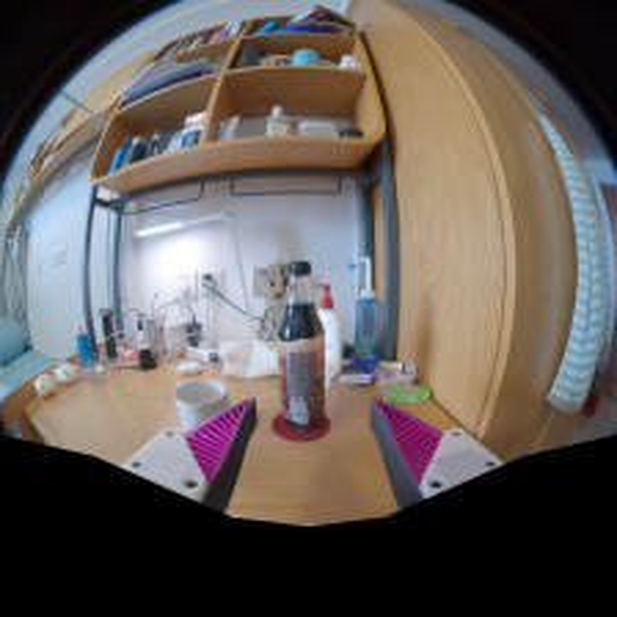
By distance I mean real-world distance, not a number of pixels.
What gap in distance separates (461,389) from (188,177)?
2.642ft

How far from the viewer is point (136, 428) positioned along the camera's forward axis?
0.895 feet

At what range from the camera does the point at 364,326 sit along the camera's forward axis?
23.60 inches

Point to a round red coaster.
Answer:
(301,436)

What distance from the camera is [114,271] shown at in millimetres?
637

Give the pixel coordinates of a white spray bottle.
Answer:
[334, 334]

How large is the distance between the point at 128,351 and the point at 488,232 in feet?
3.054

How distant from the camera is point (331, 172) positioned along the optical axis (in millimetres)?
582

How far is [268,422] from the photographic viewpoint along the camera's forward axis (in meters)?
0.344

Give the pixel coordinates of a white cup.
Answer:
(199, 403)

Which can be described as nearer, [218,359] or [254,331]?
[218,359]

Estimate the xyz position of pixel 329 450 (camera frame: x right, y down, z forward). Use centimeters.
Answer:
(2.5, 19.1, 27.9)

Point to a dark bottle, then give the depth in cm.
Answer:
(301, 359), 30.4 cm

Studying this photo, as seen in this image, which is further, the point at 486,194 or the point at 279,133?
the point at 279,133

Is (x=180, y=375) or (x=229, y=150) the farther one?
(x=180, y=375)

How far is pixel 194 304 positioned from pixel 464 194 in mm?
769

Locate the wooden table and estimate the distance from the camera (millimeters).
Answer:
(309, 491), 206 millimeters

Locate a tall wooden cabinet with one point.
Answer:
[442, 207]

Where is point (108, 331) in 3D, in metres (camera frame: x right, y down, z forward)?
(-0.591, 0.073, 0.512)

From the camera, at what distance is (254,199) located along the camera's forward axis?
0.697m

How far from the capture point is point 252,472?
0.234 metres

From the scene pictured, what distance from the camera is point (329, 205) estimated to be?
718 millimetres

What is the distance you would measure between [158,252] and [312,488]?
31.62 inches
